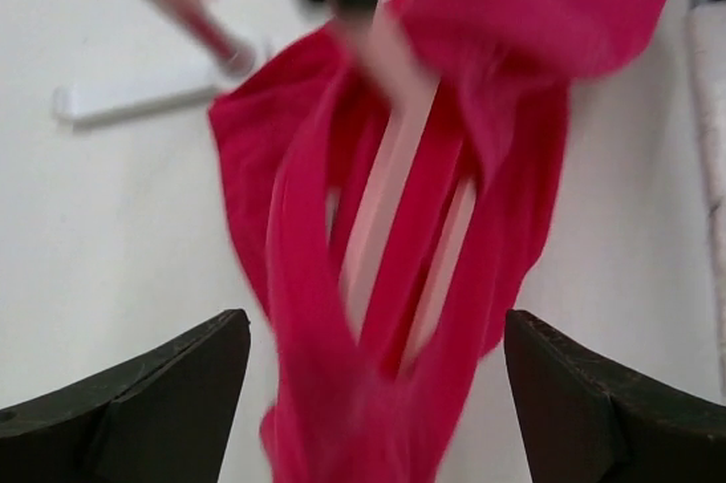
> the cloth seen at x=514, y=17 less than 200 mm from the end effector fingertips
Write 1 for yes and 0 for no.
1
